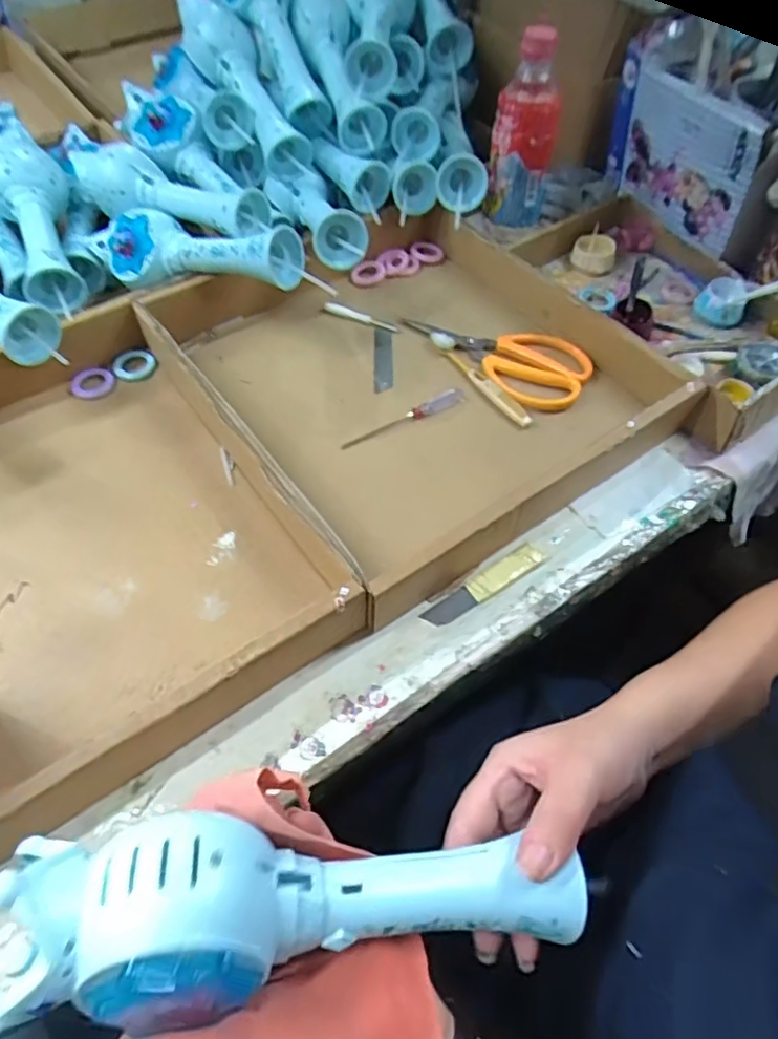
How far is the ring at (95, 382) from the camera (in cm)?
56.5
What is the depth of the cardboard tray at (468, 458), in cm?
55.7
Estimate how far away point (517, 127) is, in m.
0.595
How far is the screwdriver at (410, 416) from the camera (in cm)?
54.4
